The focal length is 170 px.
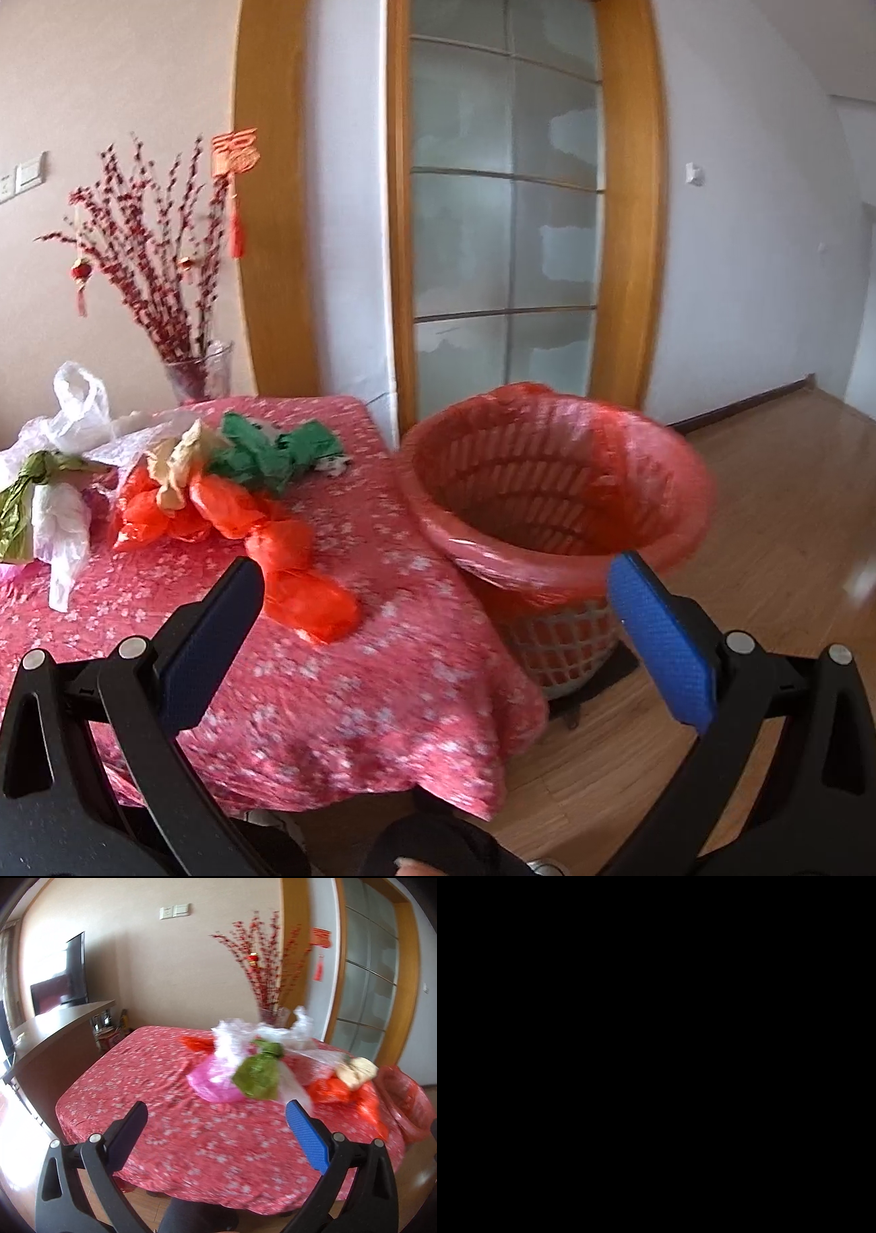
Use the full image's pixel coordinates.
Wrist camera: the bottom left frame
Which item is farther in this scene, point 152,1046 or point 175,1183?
point 152,1046

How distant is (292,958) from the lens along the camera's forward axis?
72.0 cm

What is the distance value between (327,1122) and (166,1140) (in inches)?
9.62

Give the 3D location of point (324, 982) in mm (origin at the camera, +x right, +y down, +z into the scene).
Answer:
(624, -431, 765)

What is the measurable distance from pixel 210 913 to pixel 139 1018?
0.815 metres

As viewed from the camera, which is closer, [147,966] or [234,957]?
[234,957]

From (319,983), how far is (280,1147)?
0.949 m

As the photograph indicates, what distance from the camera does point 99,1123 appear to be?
0.656 feet

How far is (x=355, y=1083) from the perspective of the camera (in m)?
0.193

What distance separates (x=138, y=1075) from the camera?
0.305 meters

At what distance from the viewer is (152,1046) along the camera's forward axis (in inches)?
16.02

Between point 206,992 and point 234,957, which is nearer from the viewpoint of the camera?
point 234,957

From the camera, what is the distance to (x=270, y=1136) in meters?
0.204

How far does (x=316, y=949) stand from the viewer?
67.3 centimetres

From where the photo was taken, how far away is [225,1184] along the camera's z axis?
5.85 inches

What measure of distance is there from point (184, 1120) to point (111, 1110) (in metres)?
0.127

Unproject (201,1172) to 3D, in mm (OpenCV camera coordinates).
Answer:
(-18, 134, 161)

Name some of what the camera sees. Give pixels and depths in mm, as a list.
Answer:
- red branches (269, 968): 529 mm
